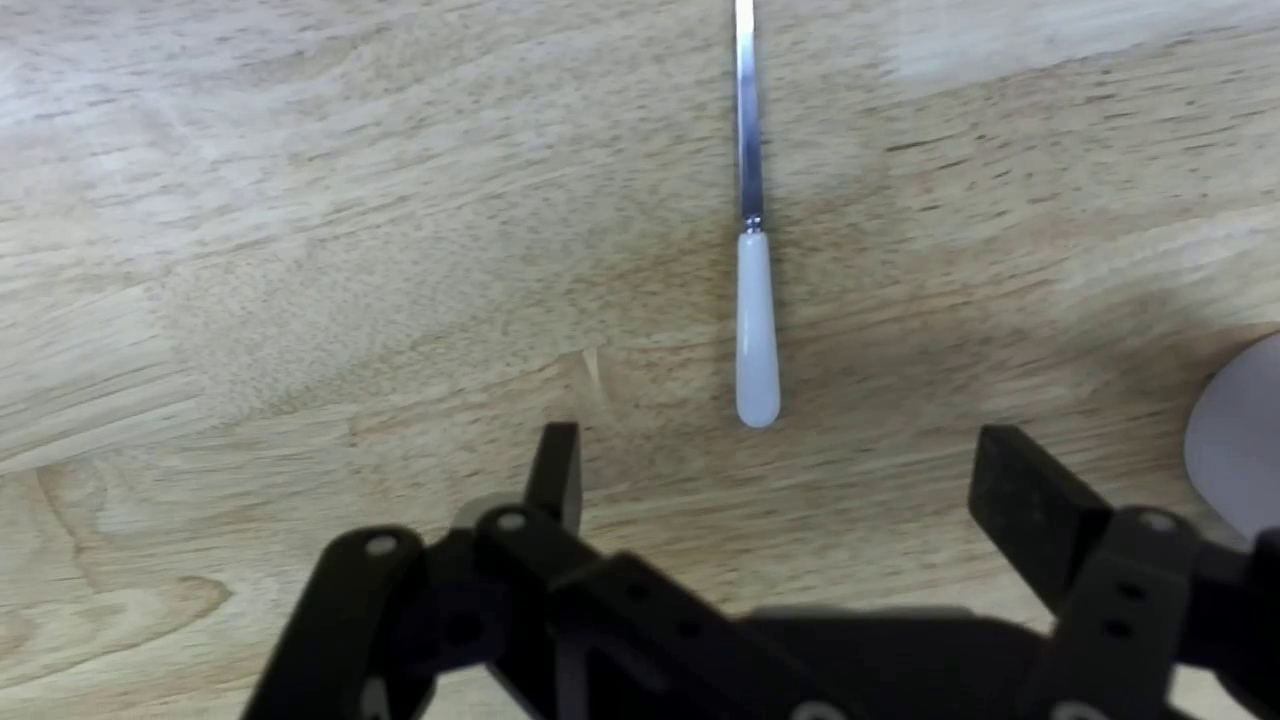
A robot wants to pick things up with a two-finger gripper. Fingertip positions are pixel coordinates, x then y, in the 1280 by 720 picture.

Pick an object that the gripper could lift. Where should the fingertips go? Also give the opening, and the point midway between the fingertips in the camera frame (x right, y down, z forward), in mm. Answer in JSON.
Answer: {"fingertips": [[677, 316], [828, 288]], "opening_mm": 46, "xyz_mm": [33, -19, 222]}

